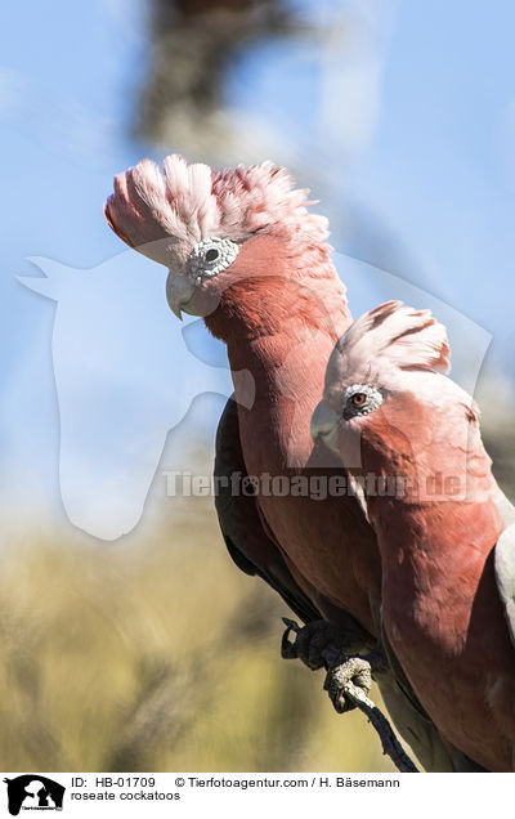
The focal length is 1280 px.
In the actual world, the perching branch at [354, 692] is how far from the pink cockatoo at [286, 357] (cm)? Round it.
13 centimeters
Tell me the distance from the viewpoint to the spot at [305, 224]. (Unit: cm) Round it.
52 centimeters
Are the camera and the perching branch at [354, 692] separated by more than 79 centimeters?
no
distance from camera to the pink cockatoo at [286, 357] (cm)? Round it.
51 centimeters
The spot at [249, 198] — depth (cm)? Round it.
51 centimeters
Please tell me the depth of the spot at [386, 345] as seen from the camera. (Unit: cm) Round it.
47 centimeters
